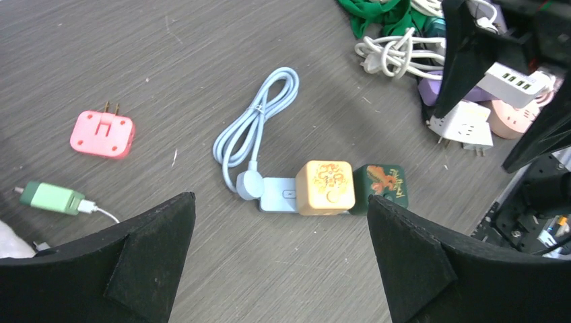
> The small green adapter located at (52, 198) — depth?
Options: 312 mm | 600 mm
312 mm
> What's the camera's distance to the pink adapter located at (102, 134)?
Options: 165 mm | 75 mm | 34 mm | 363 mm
363 mm
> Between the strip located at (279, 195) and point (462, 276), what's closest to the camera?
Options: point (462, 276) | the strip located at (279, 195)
point (462, 276)
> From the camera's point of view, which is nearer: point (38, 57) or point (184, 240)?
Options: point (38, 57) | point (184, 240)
point (184, 240)
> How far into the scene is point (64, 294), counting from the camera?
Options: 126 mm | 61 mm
61 mm
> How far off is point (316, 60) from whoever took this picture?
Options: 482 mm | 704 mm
482 mm
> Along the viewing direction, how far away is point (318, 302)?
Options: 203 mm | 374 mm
374 mm
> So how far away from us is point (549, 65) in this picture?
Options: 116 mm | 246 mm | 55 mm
246 mm
